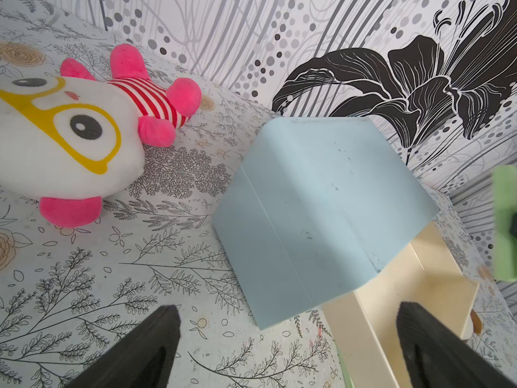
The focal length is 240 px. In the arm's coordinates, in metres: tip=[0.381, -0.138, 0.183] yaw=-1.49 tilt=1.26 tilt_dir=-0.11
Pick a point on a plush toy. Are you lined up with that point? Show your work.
Plush toy: at (54, 135)
Spot straight below the gripper: (183, 365)
Gap right in the picture ≈ -0.150 m
Gap up in the picture ≈ 0.120 m
Picture right, in the arm's axes = (cos(yaw), sin(yaw)) = (cos(-1.49), sin(-1.49)) = (0.081, -0.997)
Picture up, in the arm's axes = (-sin(yaw), cos(yaw)) = (0.997, 0.081)
Move = gap right × picture right + gap up × picture up = -0.150 × (0.081, -0.997) + 0.120 × (0.997, 0.081) = (0.107, 0.159) m
Target = tip + move = (0.381, -0.138) + (0.107, 0.159) = (0.488, 0.021) m
Length of the move = √(0.107² + 0.159²) = 0.192 m
Lined up (within 0.02 m)? 0.192 ≥ 0.02, so no
